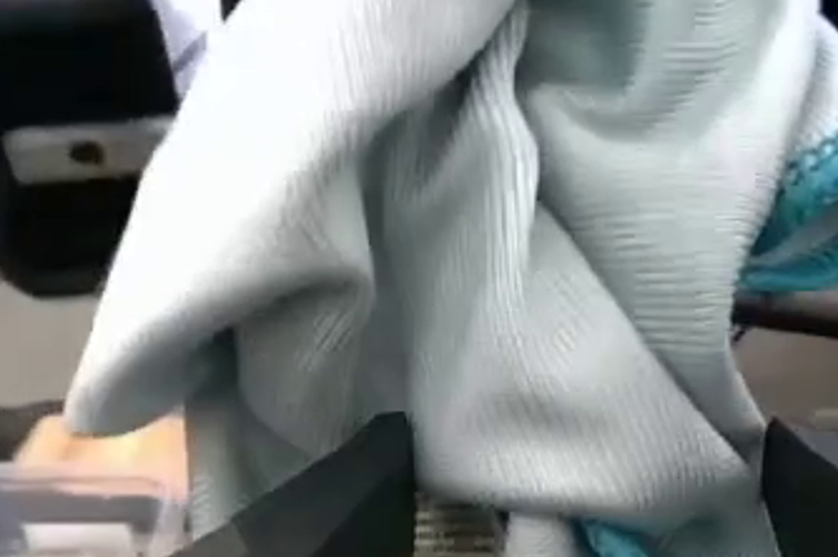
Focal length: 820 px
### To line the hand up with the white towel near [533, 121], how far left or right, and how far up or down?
To face the white towel head-on, the hand should translate 0 in left and 2 in up.

